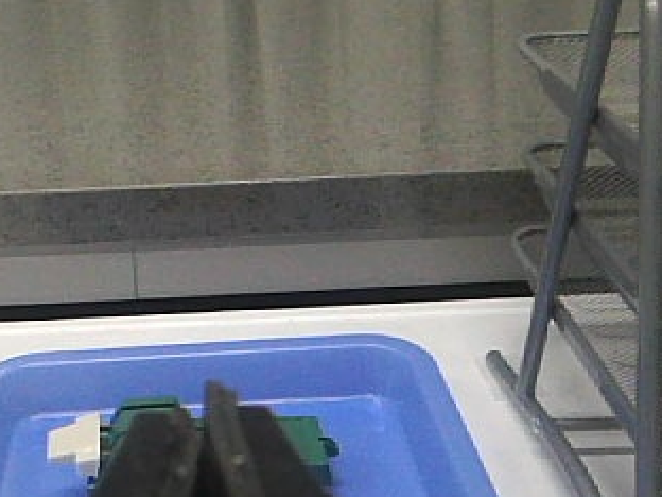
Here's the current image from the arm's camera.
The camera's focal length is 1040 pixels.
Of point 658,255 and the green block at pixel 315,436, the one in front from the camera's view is point 658,255.
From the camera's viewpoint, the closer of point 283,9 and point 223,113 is point 223,113.
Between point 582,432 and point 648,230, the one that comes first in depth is point 648,230.
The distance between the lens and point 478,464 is 0.515 meters.
